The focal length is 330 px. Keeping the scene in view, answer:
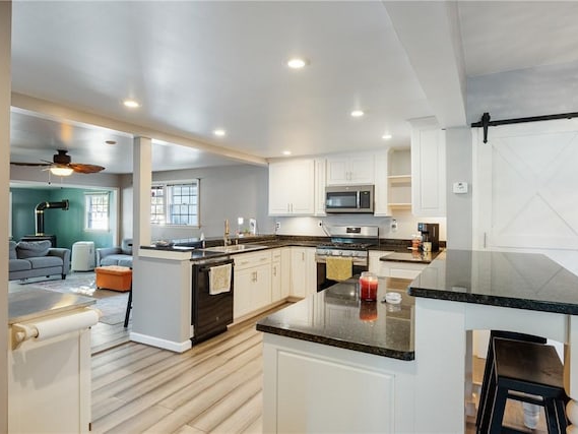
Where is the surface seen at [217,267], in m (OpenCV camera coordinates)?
(-0.81, 0.58, 3.79)

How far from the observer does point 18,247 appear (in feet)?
22.7

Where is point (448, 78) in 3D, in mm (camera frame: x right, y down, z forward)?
(905, -784, 1899)

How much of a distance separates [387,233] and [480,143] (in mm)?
2499

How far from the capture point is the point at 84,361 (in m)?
1.86

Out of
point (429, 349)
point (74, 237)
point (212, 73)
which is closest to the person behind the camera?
point (429, 349)

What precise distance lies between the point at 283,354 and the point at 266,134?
10.4 feet

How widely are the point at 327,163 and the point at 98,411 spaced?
13.7ft

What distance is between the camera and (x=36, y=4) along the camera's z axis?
5.15 feet

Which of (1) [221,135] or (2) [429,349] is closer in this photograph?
(2) [429,349]

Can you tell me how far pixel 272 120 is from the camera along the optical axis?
11.6 feet

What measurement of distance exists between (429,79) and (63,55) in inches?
87.3

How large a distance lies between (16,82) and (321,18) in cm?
236

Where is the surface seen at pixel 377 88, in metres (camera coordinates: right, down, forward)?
(0.69, -1.00, 2.61)

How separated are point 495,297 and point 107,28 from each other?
7.09 feet

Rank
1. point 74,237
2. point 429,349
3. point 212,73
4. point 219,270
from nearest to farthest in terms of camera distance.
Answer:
point 429,349 → point 212,73 → point 219,270 → point 74,237

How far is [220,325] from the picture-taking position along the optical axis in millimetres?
3959

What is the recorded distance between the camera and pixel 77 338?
1.82 meters

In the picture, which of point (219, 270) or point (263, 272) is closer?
point (219, 270)

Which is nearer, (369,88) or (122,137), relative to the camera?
(369,88)

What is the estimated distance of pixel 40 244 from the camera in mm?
7120

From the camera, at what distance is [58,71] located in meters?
2.30

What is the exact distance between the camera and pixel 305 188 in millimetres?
5501
